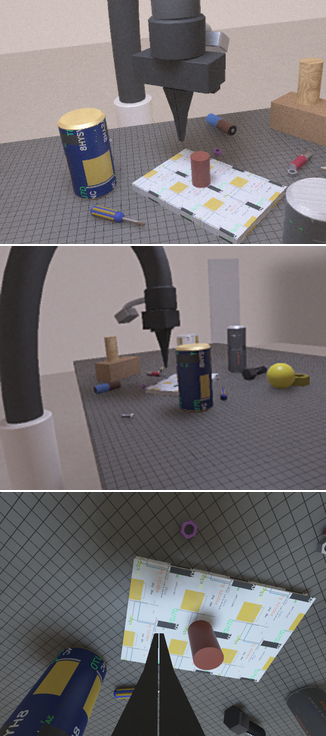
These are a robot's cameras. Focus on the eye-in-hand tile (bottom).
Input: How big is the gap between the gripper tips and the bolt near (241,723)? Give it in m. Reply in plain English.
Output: Straight-line range from the fingertips to the bolt near (241,723): 0.212 m.
